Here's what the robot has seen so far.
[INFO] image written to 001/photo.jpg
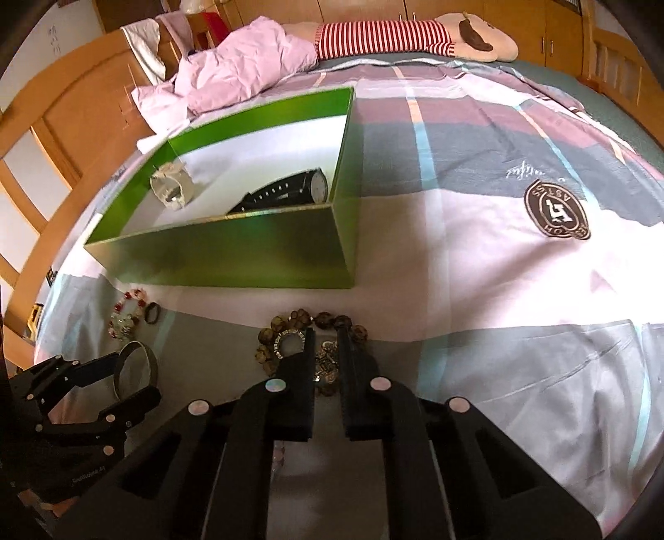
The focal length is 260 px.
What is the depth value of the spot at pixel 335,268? 14.8 cm from the camera.
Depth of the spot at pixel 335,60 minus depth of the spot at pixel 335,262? 53.5 cm, approximately.
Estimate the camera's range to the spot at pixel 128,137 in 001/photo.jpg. 48.5 cm.
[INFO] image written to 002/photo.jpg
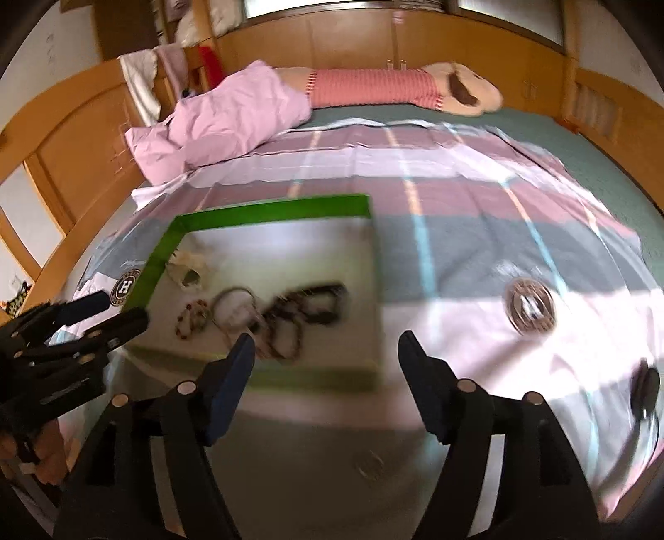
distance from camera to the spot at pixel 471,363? Roughly 20.6 cm.
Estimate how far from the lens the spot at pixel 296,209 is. About 30.3 cm from the camera.
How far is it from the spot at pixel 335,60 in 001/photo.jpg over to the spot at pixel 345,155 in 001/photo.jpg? I get 86.7 cm.
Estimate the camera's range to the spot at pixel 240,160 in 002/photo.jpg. 58.4 cm or so.
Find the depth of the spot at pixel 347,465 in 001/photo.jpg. Its depth is about 10.5 cm.
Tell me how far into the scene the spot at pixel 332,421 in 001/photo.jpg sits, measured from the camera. 12.2 cm or so.
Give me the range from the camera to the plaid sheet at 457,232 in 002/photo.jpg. The plaid sheet at 457,232 in 002/photo.jpg sits about 32.0 cm away.
